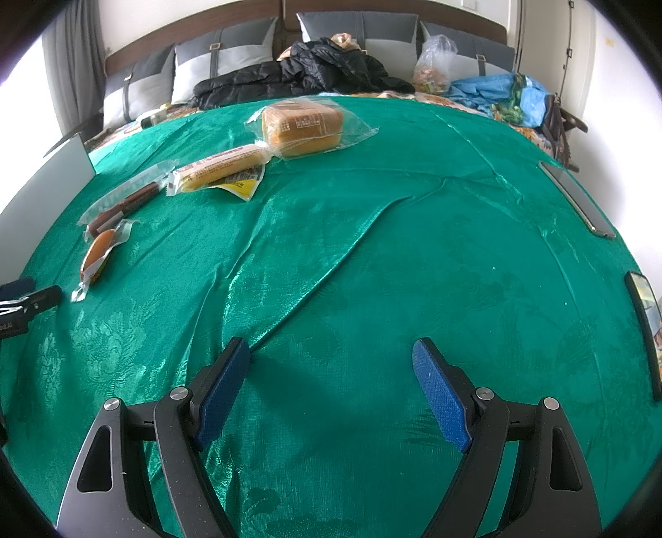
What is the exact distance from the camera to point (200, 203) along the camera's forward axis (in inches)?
7.96

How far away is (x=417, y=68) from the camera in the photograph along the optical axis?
33.26 inches

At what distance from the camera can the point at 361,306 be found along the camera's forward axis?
138mm

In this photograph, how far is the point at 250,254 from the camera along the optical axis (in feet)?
0.533

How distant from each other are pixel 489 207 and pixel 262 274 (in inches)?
7.91

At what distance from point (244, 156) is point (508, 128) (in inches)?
22.37

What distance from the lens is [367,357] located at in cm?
12.0

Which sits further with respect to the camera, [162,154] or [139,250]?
[162,154]

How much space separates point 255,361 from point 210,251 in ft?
0.291

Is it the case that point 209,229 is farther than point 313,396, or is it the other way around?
point 209,229

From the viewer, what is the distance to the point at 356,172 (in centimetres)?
22.3

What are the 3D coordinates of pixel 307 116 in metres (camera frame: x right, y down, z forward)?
(-0.020, -0.151, 0.210)

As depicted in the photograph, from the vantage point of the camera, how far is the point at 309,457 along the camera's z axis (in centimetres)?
9.1

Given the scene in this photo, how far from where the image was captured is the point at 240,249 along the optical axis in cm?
16.6

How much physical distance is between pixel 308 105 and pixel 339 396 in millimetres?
263

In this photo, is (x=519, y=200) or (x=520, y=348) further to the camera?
(x=519, y=200)

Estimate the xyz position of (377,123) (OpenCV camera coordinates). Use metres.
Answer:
(0.071, -0.218, 0.319)

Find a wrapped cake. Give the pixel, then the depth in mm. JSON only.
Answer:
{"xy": [302, 126], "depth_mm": 213}
